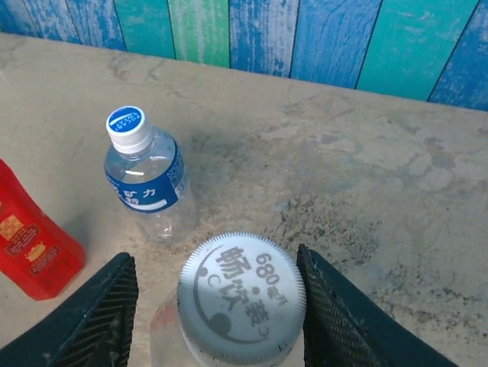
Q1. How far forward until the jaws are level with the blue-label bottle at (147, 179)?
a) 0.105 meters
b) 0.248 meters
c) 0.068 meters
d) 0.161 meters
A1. d) 0.161 meters

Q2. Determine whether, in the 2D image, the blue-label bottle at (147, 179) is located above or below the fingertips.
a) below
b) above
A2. b) above

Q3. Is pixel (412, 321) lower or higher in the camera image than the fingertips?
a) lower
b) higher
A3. a) lower

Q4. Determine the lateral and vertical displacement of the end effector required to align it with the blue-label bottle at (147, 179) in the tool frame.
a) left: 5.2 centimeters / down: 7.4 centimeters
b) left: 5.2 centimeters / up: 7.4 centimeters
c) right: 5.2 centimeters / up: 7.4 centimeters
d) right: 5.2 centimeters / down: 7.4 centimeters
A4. a) left: 5.2 centimeters / down: 7.4 centimeters

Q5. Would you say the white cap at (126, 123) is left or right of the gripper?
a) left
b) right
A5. a) left

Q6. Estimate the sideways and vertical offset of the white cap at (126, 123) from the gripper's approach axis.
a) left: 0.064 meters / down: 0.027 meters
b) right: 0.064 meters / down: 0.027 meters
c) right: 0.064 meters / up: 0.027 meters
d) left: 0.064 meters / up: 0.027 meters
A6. a) left: 0.064 meters / down: 0.027 meters

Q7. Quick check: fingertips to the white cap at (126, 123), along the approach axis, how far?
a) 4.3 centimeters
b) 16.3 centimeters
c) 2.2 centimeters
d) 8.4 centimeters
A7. b) 16.3 centimeters

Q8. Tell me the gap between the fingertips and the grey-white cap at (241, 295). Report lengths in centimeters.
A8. 1.3 centimeters

